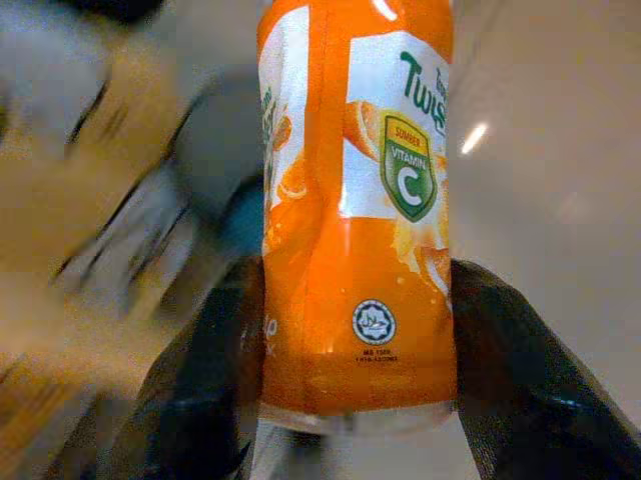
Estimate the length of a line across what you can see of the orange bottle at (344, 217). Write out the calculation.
Physical size: about 4.2 cm
Endpoints: (263, 218), (448, 217)
Apparent size = sqrt((448 - 263)^2 + (218 - 217)^2) = 185 px
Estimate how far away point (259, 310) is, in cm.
7.8
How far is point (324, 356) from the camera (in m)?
0.075
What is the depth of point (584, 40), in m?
0.839
